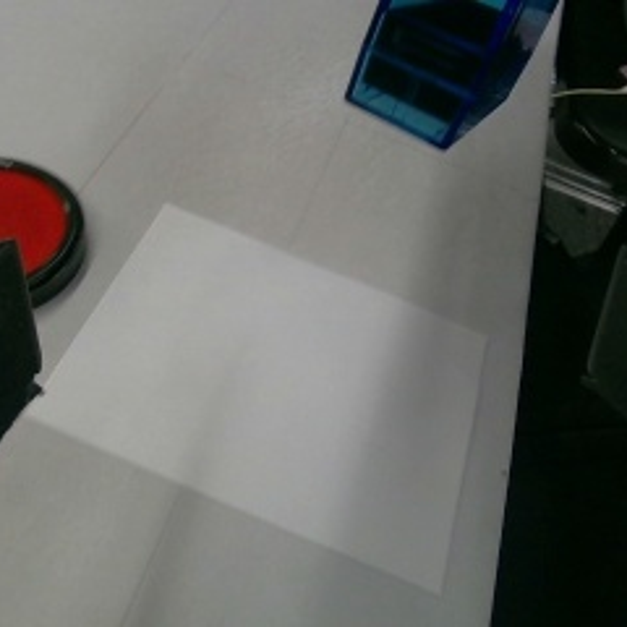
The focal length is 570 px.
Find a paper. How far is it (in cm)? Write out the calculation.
Pixel: (259, 377)
Opposite edges: (96, 311), (464, 465)
Size in the image = √((464 - 96)² + (465 - 311)²) = 399 px
Actual size ≈ 14.9 cm
Depth = focal length × actual size / size in the image = 570 × 14.9 / 399 = 21.3 cm
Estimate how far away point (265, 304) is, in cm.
22.9
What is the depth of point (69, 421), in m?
0.19
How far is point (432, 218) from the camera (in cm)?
27.1
